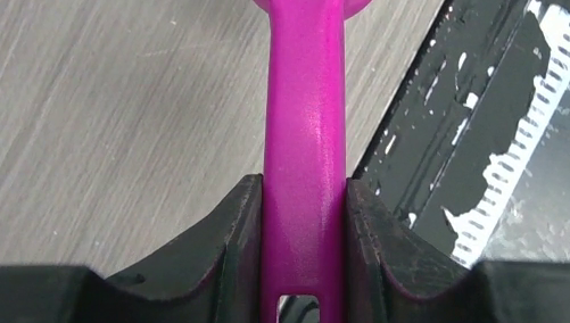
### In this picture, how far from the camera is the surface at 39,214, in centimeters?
36.6 cm

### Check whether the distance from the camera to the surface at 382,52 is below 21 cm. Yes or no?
no

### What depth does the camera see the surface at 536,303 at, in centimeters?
3.3 cm

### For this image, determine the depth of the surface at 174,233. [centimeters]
38.2 cm

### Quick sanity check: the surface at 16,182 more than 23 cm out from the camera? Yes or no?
yes

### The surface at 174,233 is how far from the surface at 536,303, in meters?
0.366 m

